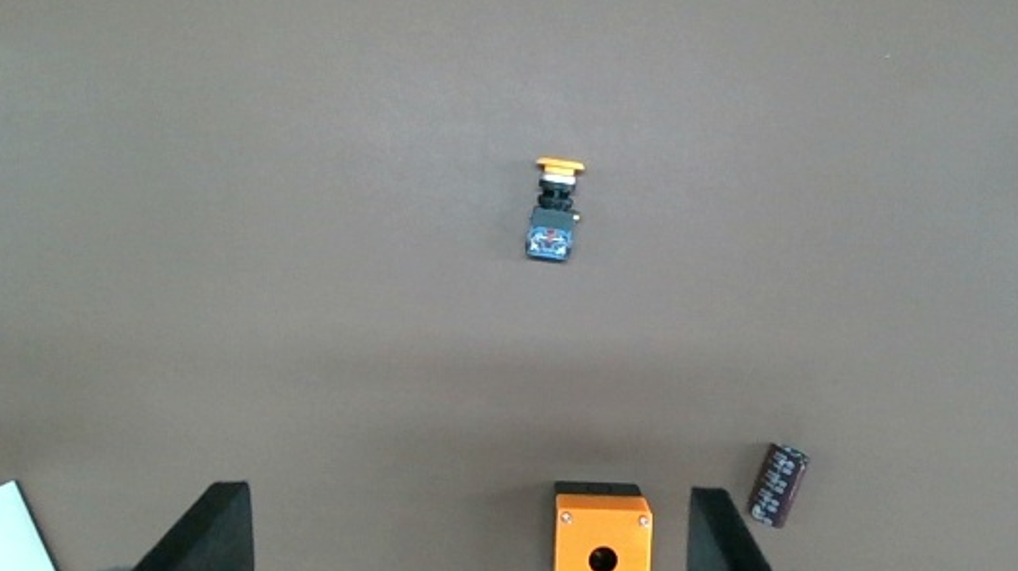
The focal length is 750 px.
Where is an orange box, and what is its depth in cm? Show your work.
Position in the image: (605, 520)
Endpoints: (555, 545), (651, 549)
Apparent size = √((651 − 555)² + (549 − 545)²) = 96 px
Actual size ≈ 7.3 cm
Distance = focal length × actual size / apparent size = 750 × 7.3 / 96 = 57.0 cm
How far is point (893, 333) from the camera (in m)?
0.620
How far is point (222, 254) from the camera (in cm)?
61.8
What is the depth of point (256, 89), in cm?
61.5
